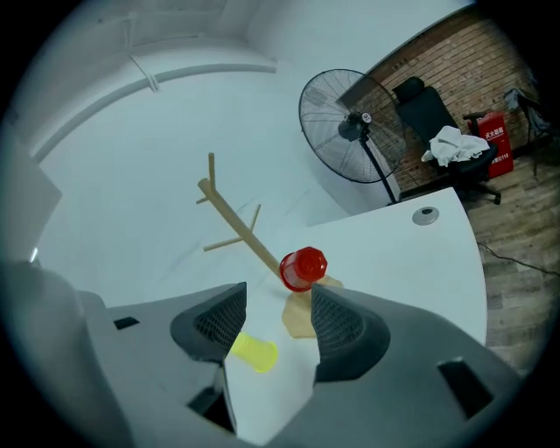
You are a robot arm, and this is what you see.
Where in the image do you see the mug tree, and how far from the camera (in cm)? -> (235, 220), 22.2 centimeters
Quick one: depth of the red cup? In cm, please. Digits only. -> 17.1
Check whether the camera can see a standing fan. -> yep
